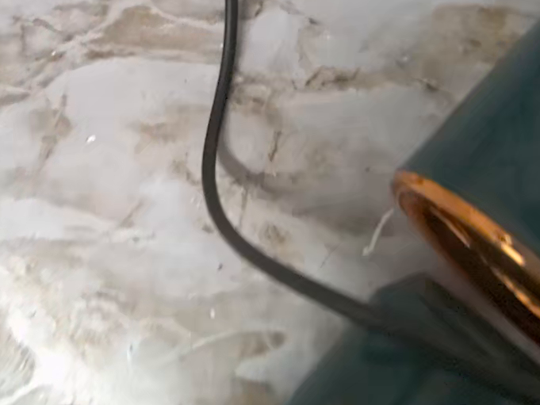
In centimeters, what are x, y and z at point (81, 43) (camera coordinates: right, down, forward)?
(-7.5, -5.9, 19.8)

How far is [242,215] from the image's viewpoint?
0.20m

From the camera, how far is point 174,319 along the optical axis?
0.20m

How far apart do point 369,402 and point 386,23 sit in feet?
0.40

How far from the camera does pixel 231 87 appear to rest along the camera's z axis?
0.20 m

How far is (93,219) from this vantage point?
0.650 ft

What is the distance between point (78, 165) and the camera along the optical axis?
198 millimetres

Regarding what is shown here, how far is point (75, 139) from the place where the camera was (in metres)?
0.20

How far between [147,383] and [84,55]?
0.12 metres

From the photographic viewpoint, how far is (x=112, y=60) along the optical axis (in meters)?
0.20

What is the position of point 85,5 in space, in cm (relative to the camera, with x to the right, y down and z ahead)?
(-7.4, -7.3, 19.8)

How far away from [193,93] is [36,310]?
0.318 ft

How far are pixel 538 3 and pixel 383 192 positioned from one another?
0.269 feet

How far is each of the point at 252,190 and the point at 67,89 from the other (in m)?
0.08

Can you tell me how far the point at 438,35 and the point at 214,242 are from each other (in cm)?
10.7

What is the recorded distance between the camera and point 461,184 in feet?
0.45

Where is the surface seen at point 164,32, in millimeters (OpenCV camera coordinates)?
(-41, -62, 197)

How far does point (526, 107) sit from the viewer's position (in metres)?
0.14
